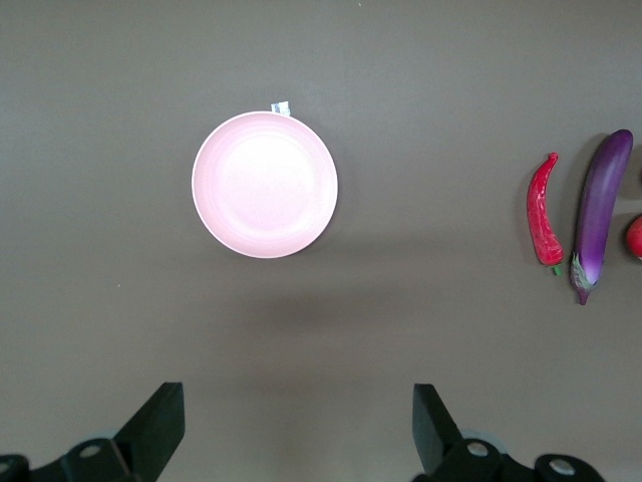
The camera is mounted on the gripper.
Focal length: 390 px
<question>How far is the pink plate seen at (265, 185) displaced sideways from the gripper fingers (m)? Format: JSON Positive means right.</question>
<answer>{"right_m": -0.072}</answer>
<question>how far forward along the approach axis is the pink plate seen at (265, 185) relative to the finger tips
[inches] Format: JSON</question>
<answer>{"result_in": 15.2}</answer>
